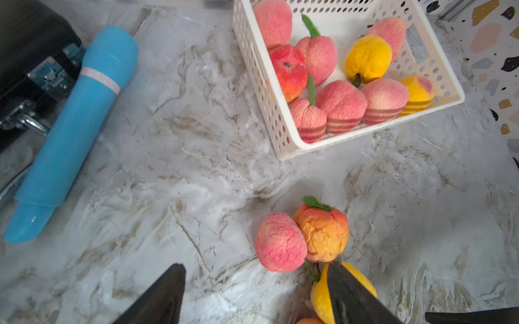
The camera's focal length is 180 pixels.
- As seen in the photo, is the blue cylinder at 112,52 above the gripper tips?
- Yes.
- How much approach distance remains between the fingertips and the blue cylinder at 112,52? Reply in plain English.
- Looking down the gripper's axis, the fingertips are behind the blue cylinder by 17.7 centimeters.
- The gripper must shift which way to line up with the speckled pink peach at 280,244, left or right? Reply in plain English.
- Measured against the claw, the speckled pink peach at 280,244 lies right.
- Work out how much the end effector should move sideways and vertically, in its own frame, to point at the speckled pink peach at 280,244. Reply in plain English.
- In the end effector's frame, pointing the fingers straight at the speckled pink peach at 280,244 calls for a shift of 2.4 centimeters to the right and 6.5 centimeters down.
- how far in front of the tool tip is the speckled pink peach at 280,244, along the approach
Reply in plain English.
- Moving straight along its axis, the tool tip reaches the level of the speckled pink peach at 280,244 after 7.5 centimeters.
